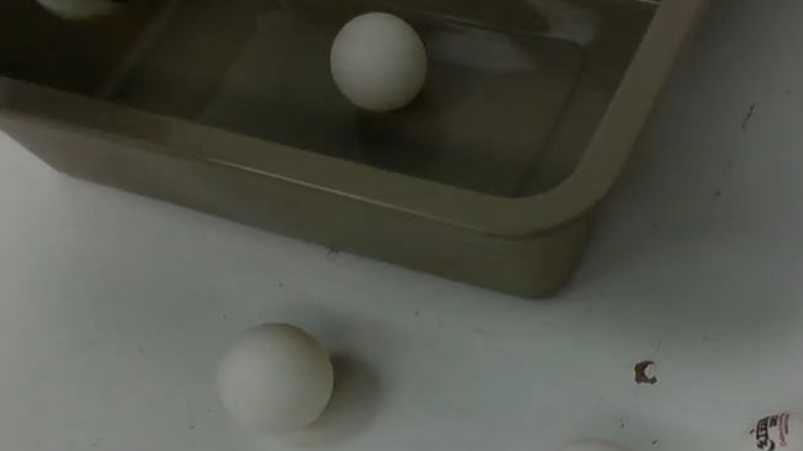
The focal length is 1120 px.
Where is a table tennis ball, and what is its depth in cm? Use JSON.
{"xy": [379, 53], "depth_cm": 45.6}
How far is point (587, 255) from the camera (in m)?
0.437
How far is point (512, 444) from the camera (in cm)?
39.9
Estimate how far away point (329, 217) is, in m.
0.407
